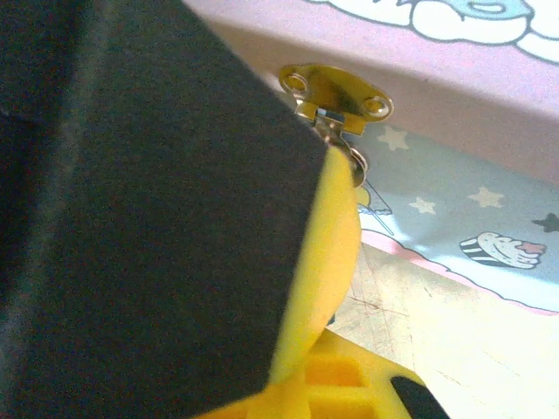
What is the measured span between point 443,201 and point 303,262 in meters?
0.06

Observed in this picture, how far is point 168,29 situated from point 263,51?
4.1cm

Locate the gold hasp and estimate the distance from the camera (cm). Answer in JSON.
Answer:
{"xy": [337, 96], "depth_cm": 7.6}

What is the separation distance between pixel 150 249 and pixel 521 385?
0.17m

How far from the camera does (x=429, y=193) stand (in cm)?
9.3

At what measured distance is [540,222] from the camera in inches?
3.33

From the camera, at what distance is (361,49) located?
65mm

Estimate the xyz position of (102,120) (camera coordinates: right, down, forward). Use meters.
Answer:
(-0.018, -0.009, 0.035)

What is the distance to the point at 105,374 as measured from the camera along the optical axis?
38 millimetres

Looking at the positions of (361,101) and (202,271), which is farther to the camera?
(361,101)

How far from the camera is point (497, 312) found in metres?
0.14

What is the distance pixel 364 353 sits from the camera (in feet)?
0.24

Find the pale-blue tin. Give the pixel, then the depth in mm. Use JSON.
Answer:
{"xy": [455, 179], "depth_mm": 85}

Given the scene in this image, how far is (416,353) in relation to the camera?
148 millimetres

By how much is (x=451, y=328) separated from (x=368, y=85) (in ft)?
0.40

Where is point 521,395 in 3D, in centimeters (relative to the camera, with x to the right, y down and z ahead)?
(10.1, 7.6, 13.9)

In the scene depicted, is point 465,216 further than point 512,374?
No

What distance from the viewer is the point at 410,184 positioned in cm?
9.3

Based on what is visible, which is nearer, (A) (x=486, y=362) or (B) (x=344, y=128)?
(B) (x=344, y=128)
